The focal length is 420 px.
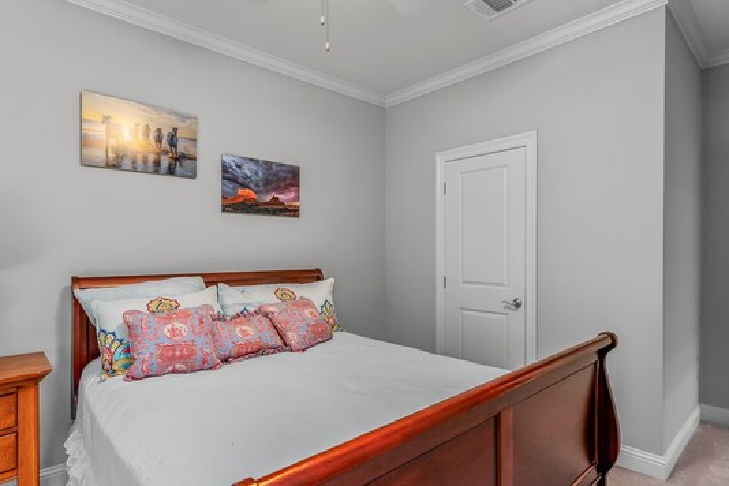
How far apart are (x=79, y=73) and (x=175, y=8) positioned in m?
0.66

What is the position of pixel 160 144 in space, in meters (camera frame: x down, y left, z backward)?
(-0.62, 1.26, -2.73)

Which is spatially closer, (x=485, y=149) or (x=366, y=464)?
(x=366, y=464)

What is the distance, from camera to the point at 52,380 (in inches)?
93.5

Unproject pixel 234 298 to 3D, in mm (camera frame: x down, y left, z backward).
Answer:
(329, 767, -2563)

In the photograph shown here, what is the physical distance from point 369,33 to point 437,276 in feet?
6.31

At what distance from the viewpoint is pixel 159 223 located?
8.98ft

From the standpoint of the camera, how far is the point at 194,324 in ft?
6.94

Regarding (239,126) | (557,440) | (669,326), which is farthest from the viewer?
(239,126)

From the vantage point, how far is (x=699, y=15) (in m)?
2.52

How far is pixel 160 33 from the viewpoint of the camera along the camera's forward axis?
275 cm

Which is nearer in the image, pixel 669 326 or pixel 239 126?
pixel 669 326

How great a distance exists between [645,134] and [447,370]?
5.89 feet

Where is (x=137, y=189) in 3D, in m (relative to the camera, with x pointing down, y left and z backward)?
(-0.32, 1.37, -2.65)

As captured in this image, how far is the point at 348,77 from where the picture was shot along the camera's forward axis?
3576mm

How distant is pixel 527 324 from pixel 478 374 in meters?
1.18

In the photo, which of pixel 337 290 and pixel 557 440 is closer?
pixel 557 440

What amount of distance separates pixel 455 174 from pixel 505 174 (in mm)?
463

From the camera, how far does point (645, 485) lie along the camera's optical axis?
7.35ft

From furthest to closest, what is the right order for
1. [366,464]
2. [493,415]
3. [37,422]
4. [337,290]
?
1. [337,290]
2. [37,422]
3. [493,415]
4. [366,464]

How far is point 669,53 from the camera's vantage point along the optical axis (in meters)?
2.39

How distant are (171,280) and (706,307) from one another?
3757 mm

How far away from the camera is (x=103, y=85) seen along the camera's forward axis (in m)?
2.53
